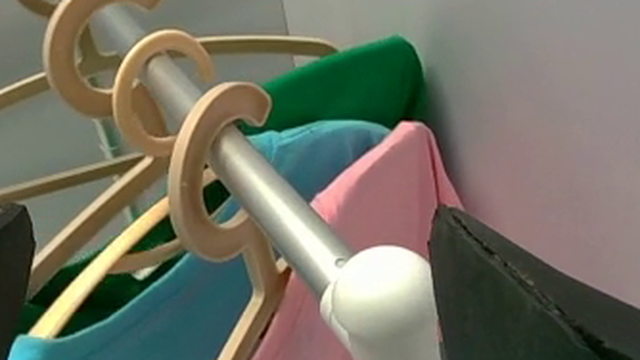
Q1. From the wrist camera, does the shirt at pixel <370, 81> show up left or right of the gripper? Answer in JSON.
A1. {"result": "right"}

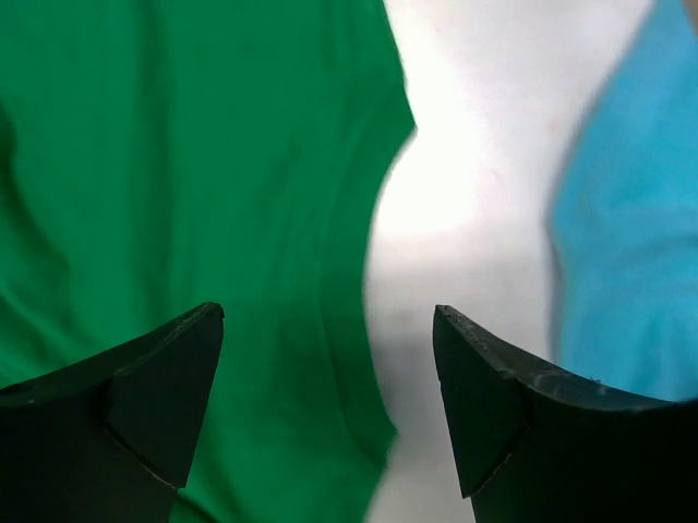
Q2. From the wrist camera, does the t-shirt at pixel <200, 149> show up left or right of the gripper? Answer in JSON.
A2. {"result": "left"}

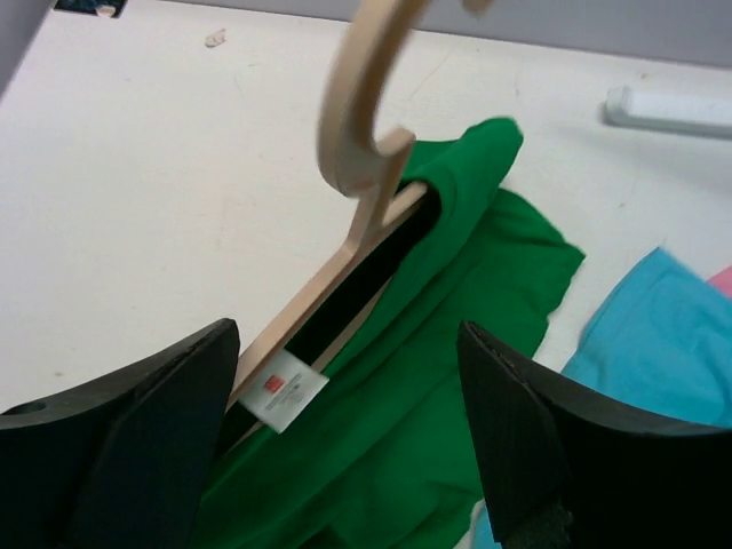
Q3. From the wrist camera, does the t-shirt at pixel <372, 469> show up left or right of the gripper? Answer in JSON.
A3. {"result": "right"}

